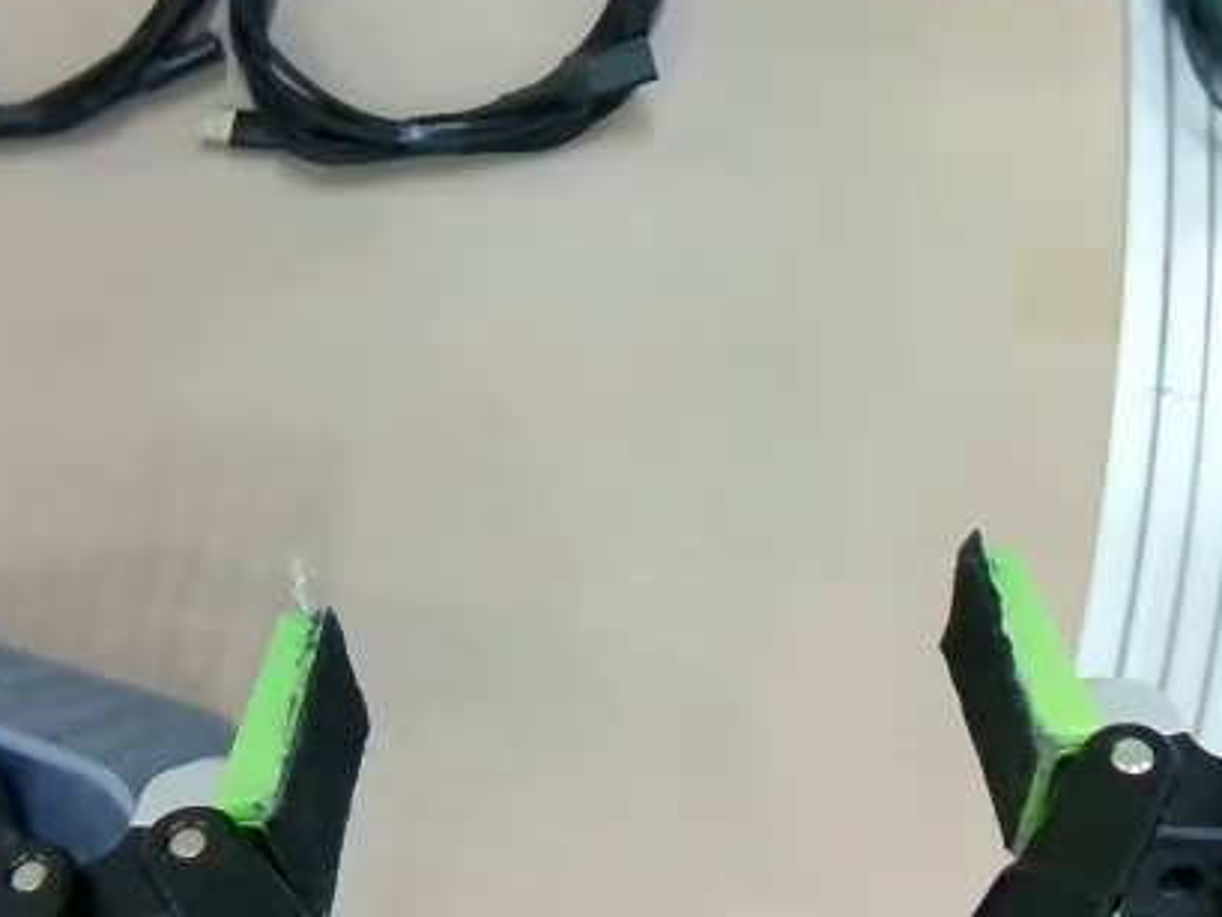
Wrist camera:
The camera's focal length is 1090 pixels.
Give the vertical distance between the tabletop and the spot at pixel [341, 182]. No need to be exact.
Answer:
0 millimetres.
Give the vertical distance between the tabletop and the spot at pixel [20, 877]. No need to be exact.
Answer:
270 millimetres.
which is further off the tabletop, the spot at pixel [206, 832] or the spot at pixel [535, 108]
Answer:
The spot at pixel [206, 832].
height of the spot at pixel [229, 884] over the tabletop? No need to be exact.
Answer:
271 millimetres.
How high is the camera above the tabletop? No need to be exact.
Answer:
365 millimetres.
